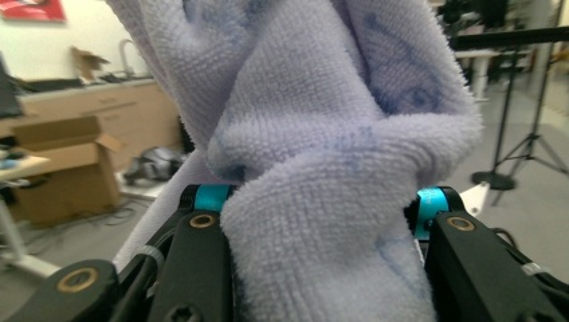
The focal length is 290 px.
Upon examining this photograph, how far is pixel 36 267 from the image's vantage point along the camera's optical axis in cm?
147.6

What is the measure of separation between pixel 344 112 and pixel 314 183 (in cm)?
1.9

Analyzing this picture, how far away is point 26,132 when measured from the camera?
6.425ft

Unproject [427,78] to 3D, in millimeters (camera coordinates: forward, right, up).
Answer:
(70, 35, 20)

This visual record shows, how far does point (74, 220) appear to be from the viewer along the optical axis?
6.603 ft

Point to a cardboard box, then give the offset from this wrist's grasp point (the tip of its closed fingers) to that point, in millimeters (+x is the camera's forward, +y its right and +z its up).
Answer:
[61, 168], offset (1720, -1429, -40)

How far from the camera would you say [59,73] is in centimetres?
261.4

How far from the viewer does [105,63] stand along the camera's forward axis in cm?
289.9

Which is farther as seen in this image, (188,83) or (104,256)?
(104,256)

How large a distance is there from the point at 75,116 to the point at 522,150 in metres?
3.77

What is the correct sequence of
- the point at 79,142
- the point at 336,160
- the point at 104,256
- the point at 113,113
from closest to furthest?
the point at 336,160 → the point at 104,256 → the point at 79,142 → the point at 113,113

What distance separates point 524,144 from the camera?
2537mm

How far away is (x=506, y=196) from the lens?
198.9 centimetres

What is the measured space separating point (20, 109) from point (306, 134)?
1.98 meters

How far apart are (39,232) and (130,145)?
1042 mm

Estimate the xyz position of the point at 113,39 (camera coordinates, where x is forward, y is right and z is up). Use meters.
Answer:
(2.995, -1.776, 1.259)

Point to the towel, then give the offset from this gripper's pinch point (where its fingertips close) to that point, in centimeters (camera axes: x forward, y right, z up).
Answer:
[322, 168], offset (-5.2, -0.2, 0.6)

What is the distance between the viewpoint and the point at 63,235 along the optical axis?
6.079 ft

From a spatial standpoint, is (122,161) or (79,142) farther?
(122,161)
